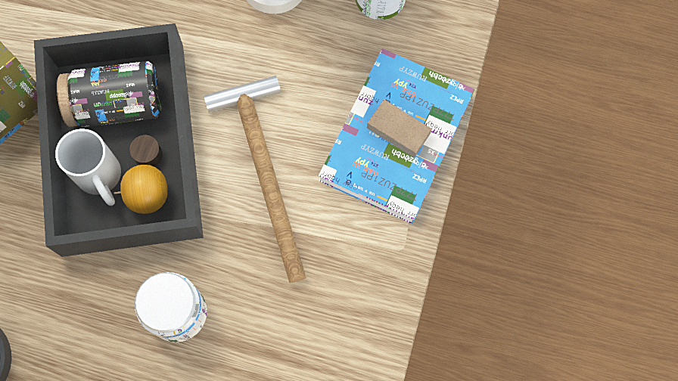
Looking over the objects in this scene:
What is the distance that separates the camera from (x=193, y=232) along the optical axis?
3.971 ft

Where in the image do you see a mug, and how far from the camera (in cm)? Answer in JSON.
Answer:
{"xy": [84, 158], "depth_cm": 127.0}

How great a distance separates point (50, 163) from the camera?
1199 mm

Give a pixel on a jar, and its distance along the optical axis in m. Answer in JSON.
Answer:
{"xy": [109, 94], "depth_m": 1.217}

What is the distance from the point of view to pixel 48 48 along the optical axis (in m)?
1.249

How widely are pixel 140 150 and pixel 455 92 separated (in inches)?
18.23

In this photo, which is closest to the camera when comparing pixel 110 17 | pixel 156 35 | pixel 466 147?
pixel 156 35

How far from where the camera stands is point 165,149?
128.1cm

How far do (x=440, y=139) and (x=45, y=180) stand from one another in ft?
1.816

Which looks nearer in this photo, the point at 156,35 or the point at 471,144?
the point at 156,35

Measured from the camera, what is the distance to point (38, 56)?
4.060 feet

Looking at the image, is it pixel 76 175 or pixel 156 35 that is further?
pixel 156 35

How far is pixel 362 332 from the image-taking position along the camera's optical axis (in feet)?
4.006

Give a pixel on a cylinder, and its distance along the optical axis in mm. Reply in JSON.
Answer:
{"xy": [146, 150], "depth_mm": 1249}

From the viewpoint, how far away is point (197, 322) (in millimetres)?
1161

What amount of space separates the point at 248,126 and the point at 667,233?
1108mm

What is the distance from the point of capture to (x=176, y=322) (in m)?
1.112

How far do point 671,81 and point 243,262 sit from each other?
1261 mm

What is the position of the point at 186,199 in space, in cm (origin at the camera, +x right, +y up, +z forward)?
(-20.6, -1.3, 118.7)

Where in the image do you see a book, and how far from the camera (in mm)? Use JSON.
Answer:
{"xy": [381, 161], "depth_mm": 1258}

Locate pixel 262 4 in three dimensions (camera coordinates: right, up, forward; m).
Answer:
(-0.114, 0.279, 1.315)
